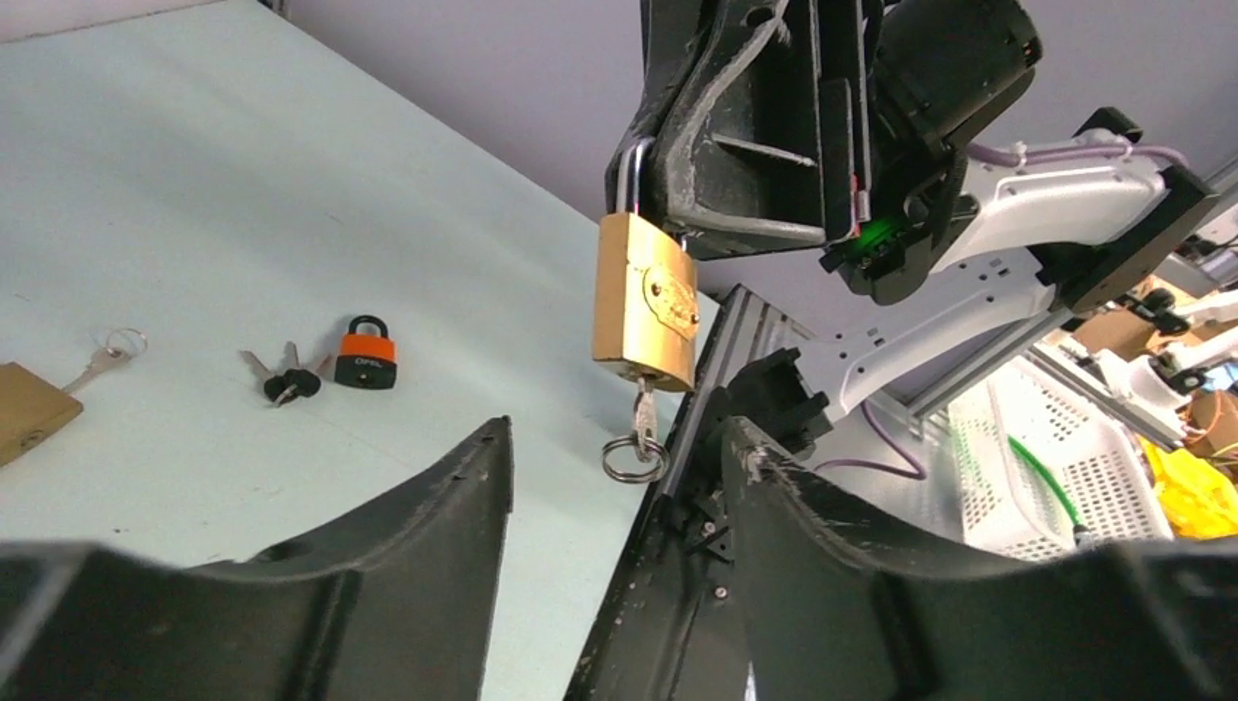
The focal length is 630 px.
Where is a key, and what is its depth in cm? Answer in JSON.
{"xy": [110, 357], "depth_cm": 43.3}
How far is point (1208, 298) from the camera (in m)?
1.065
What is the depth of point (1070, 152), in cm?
36.8
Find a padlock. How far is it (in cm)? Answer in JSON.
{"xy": [367, 351], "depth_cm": 50.4}
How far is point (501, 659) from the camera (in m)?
0.429
